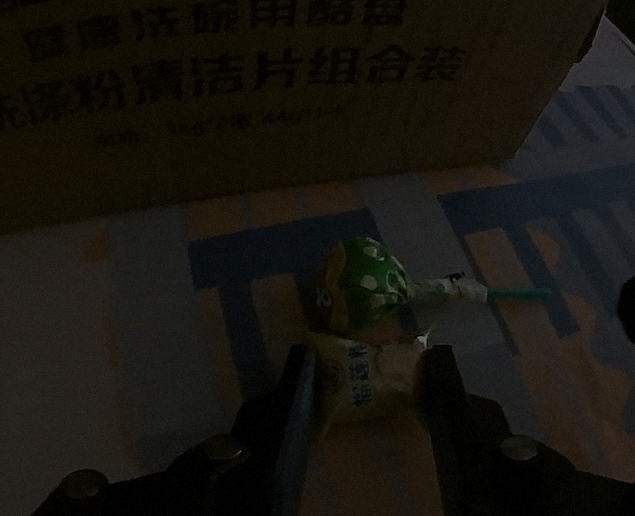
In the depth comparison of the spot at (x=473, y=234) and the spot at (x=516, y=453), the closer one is the spot at (x=516, y=453).
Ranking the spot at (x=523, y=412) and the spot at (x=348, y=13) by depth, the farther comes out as the spot at (x=523, y=412).
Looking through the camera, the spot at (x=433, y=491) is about 11.6 cm away.
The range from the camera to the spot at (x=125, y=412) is 12.2 cm.
